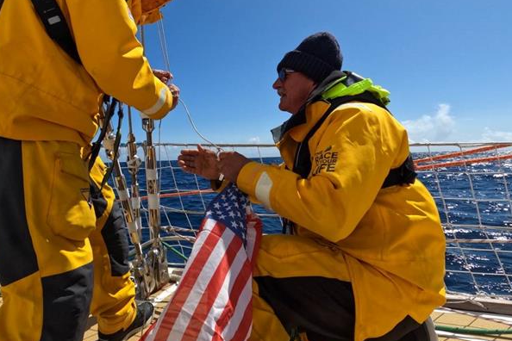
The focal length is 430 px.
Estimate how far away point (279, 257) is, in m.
1.23
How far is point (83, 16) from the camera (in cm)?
113.6
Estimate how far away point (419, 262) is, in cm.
116.7
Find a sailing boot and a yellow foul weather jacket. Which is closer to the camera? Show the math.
Sailing boot: pixel (126, 332), depth ≈ 179.7 cm
Yellow foul weather jacket: pixel (354, 216), depth ≈ 111.4 cm
Compare the depths: 111.4 < 179.7
Closer to the camera: yellow foul weather jacket
